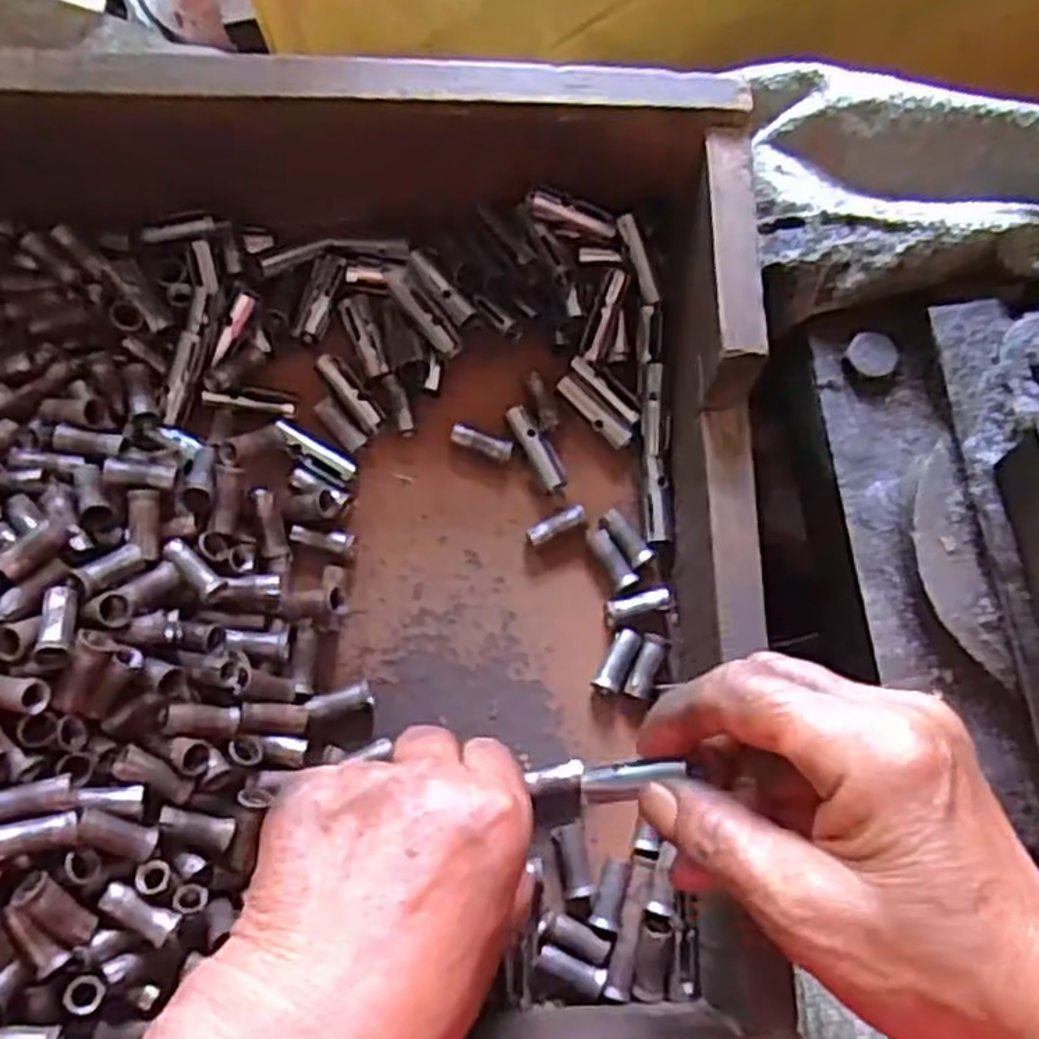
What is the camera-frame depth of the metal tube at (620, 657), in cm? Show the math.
Opposite edges: (633, 629), (602, 693)
Actual span across the line of sight ≈ 2.7 cm
Span in the image = √((633 − 602)² + (693 − 629)²) = 71 px
Focal length ≈ 940 px
Distance = focal length × actual span ÷ span in the image = 940 × 2.7 ÷ 71 = 35.7 cm
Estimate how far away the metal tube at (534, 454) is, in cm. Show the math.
Opposite edges: (513, 406), (561, 491)
Actual span across the line of sight ≈ 4.0 cm
Span in the image = √((561 − 513)² + (491 − 406)²) = 98 px
Distance = focal length × actual span ÷ span in the image = 940 × 4.0 ÷ 98 = 38.4 cm
